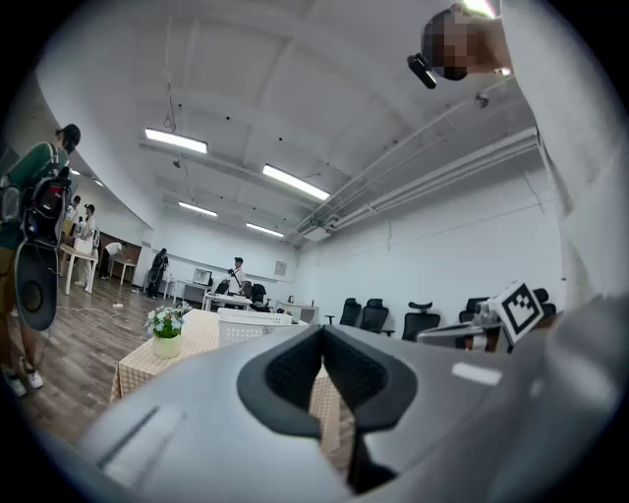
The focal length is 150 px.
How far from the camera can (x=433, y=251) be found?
1.930 meters

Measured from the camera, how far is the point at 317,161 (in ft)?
9.025

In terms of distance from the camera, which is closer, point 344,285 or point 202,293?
point 344,285

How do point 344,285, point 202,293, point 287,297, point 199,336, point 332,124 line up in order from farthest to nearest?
1. point 287,297
2. point 202,293
3. point 344,285
4. point 332,124
5. point 199,336

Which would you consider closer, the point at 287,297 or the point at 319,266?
the point at 319,266

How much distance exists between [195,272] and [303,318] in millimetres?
3774

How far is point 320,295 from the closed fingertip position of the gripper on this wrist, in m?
4.175

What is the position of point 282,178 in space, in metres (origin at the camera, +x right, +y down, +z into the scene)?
(-0.558, -1.169, 2.213)

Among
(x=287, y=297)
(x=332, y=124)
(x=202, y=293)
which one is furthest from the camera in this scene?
(x=287, y=297)

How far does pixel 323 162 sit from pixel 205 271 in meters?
4.654

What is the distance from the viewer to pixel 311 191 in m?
2.445

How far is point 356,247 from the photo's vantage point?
3.440 metres

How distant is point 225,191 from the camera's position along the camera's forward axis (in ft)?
12.089

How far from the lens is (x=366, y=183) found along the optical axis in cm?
306.1

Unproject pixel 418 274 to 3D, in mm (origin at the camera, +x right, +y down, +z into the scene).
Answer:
(1584, 375, 2055)

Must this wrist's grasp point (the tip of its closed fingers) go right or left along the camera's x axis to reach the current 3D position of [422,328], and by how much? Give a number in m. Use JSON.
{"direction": "right", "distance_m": 1.415}

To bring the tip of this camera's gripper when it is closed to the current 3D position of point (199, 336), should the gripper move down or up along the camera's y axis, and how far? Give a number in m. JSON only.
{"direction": "down", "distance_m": 0.446}

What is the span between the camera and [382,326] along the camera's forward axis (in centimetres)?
206.9

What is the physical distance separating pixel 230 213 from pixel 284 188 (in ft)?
7.319

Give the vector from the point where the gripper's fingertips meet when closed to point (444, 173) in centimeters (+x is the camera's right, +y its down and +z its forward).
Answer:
(175.6, -112.9, 142.8)

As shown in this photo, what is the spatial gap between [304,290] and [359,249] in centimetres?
257.6

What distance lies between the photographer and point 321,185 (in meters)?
3.375

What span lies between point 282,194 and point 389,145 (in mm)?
2527

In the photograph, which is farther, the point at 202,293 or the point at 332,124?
the point at 202,293

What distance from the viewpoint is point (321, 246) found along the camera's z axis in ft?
15.734

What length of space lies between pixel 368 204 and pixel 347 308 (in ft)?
6.908

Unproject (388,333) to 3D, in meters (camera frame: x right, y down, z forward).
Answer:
(0.939, 1.093, 1.695)
